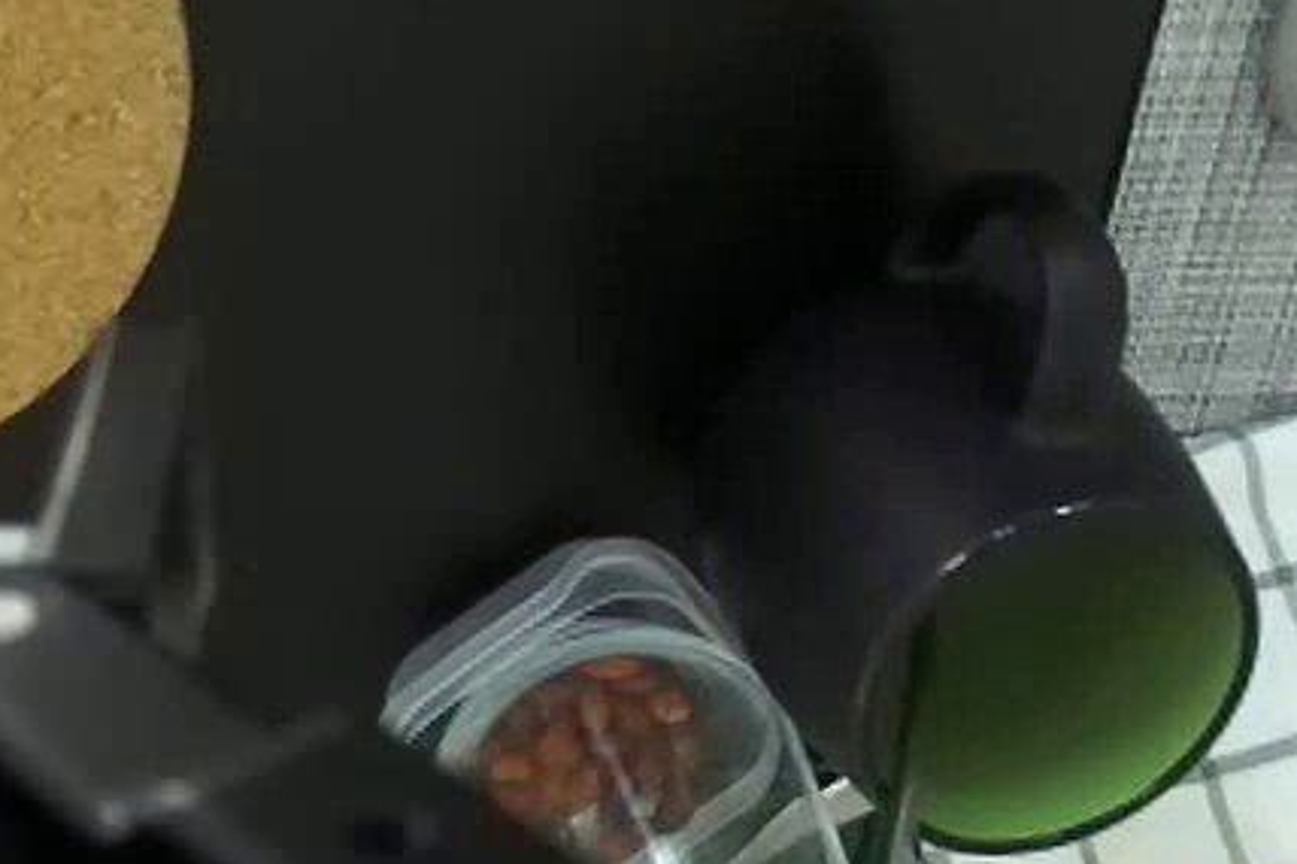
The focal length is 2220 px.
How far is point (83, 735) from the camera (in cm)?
10.4
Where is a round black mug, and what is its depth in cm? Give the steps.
Pixel: (916, 483)
Endpoints: (843, 295), (1131, 814)
Size in the image = √((1131 - 843)² + (814 - 295)²) = 594 px
True size ≈ 12.4 cm
Depth = focal length × true size / size in the image = 2220 × 12.4 / 594 = 46.3 cm
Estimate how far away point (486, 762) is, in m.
0.528
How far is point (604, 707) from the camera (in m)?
0.532
